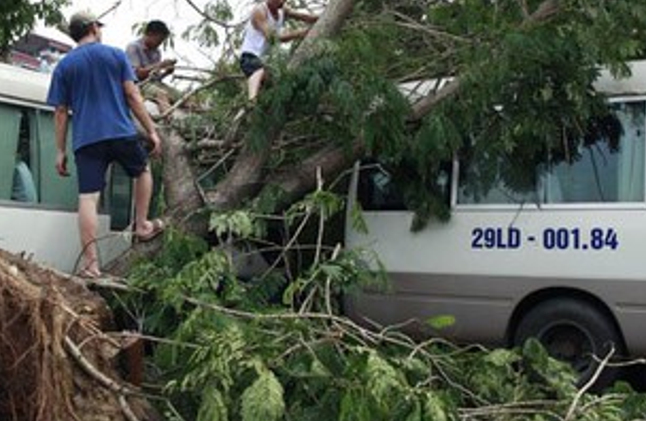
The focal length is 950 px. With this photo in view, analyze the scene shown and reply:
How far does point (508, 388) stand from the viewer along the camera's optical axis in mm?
4968

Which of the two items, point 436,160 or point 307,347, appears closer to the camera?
point 307,347

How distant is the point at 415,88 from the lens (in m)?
6.93

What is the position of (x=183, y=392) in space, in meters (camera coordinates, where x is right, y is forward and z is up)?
(-0.69, 4.67, -0.90)

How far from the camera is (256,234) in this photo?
5.84 m

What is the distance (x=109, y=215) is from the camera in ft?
23.8

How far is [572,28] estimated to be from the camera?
20.1 ft

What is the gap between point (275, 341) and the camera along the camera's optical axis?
4.52 m

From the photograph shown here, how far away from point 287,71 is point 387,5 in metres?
2.31

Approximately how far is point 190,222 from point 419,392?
2797 mm

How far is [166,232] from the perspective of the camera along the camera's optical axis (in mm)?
5948

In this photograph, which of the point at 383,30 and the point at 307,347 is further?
the point at 383,30

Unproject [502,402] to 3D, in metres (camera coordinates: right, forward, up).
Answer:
(0.87, 4.80, -0.94)

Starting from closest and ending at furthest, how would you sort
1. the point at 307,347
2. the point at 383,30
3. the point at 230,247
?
the point at 307,347
the point at 230,247
the point at 383,30

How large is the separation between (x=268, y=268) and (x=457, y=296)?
1.70 meters

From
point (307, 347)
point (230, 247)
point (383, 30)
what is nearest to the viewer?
point (307, 347)

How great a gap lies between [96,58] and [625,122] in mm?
3494

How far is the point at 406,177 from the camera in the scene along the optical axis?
7145 millimetres

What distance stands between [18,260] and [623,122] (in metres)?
4.04

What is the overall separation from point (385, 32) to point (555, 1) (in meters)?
1.20

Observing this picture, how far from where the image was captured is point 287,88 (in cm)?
620

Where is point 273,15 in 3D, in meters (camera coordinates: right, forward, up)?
(-0.40, 7.52, 1.55)

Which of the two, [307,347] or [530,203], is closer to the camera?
[307,347]
